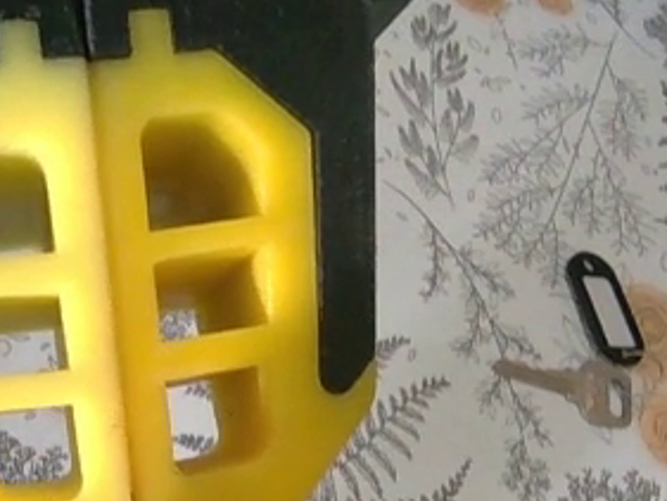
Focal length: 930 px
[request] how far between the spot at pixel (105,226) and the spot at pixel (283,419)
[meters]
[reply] About 0.027 m.
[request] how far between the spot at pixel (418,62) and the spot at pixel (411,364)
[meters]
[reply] About 0.145 m.
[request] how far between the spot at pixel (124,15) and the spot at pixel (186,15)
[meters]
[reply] About 0.005 m.
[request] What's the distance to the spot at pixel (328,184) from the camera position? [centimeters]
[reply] Approximately 9.1 cm.
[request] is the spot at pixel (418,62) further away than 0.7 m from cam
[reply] nope
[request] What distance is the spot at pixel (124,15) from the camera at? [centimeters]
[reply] Somewhere near 7.9 cm.
